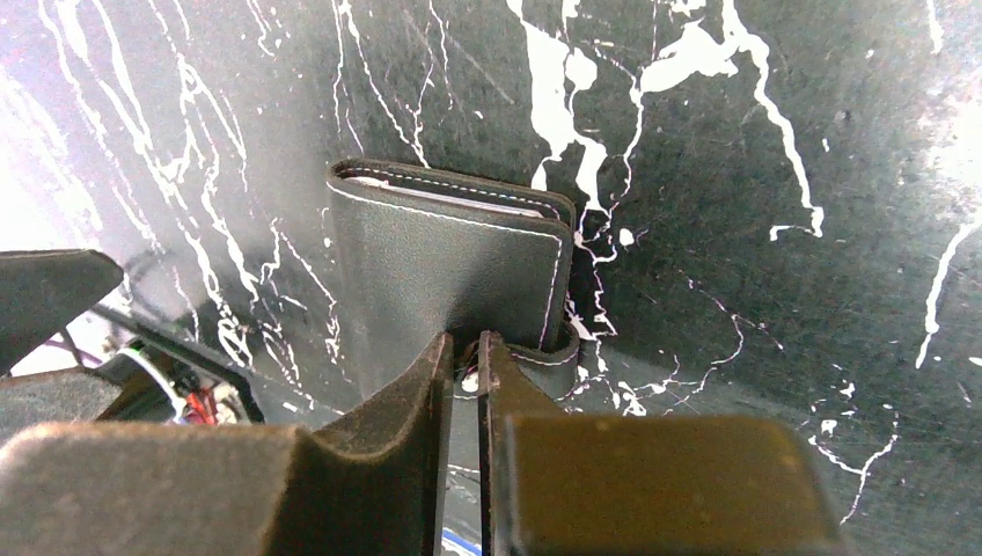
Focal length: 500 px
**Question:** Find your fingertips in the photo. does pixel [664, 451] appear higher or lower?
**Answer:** Lower.

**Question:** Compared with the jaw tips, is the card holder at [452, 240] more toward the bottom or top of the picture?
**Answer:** Top.

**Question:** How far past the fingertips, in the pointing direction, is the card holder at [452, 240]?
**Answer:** ~1.6 cm.

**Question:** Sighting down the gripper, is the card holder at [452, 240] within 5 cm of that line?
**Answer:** Yes.

